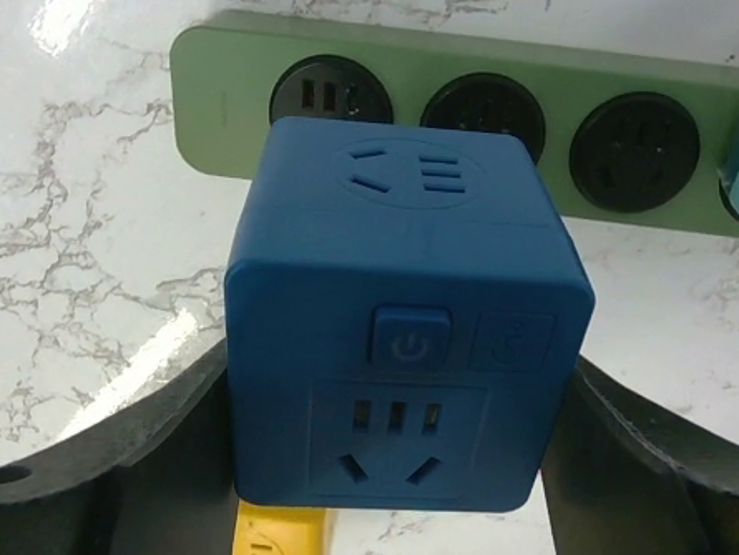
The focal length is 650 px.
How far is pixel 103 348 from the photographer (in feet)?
0.942

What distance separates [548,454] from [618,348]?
0.140 meters

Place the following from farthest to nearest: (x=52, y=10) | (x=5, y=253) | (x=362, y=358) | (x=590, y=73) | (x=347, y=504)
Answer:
(x=5, y=253)
(x=52, y=10)
(x=590, y=73)
(x=347, y=504)
(x=362, y=358)

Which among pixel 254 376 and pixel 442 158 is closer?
pixel 254 376

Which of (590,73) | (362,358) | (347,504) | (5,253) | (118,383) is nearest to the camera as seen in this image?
(362,358)

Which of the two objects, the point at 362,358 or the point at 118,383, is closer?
the point at 362,358

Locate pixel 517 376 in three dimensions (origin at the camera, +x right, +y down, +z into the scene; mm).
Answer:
(25, 17, 109)

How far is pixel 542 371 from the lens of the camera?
0.108 metres

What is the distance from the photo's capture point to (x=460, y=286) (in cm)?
9.9

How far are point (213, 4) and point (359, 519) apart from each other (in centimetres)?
24.2

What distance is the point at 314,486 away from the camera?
0.409 ft

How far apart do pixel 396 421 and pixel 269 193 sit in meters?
0.045

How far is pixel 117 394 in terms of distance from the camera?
0.301 metres

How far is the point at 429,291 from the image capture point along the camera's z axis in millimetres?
100

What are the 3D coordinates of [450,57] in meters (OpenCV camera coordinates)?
(0.023, -0.061, 0.179)

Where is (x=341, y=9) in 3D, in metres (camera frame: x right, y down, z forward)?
(-0.009, -0.084, 0.203)

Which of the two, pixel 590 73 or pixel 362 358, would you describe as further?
pixel 590 73

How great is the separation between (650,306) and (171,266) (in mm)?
187

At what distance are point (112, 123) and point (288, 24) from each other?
0.081m

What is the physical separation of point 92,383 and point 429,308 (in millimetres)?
243

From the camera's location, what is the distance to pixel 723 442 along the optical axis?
85 mm

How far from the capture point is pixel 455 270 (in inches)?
3.89

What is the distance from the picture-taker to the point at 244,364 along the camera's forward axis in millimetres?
109
